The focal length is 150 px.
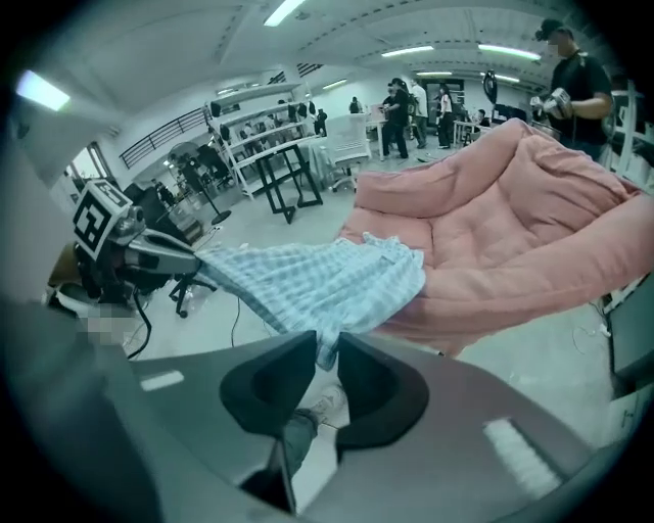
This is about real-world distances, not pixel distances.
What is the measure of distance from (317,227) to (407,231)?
1.039 metres

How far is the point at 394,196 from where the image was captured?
569 mm

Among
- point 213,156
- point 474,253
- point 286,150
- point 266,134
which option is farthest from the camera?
point 213,156

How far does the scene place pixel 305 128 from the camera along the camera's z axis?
2782 millimetres

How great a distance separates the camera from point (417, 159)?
242.4 cm

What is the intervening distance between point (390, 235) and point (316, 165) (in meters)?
1.749

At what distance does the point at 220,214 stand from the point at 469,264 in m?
3.252

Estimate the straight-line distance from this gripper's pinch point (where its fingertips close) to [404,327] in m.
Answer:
0.138

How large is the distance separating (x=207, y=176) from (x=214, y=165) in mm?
307

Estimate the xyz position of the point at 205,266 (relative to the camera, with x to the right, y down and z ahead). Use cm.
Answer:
(-17.7, 1.3, 18.2)

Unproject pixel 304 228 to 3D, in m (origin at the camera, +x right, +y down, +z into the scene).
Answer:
(-0.275, -0.289, 1.517)

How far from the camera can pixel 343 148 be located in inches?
59.73

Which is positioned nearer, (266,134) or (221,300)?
(221,300)

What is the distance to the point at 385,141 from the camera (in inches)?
99.50

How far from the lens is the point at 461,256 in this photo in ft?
1.178

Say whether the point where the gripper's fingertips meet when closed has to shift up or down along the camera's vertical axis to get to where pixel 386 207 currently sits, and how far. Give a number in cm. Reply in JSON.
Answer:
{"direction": "up", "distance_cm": 25.9}

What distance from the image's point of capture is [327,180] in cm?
206.3

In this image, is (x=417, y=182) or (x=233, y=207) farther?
(x=233, y=207)

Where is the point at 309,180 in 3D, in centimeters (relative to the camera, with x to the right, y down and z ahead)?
(-24.5, -84.2, 157.8)

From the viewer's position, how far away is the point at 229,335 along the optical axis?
0.862 m

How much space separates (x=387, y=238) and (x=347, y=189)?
1.598 meters

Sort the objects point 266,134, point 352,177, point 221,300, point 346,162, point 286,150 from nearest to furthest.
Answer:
point 221,300 < point 286,150 < point 346,162 < point 352,177 < point 266,134

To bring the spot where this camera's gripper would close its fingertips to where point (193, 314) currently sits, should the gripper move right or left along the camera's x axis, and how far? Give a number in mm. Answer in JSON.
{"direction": "left", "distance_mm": 1197}

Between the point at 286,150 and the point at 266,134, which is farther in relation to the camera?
the point at 266,134

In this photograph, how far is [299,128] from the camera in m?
2.854

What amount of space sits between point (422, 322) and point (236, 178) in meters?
3.641

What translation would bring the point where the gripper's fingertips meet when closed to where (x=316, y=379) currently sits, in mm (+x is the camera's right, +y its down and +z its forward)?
(-67, 542, 524)
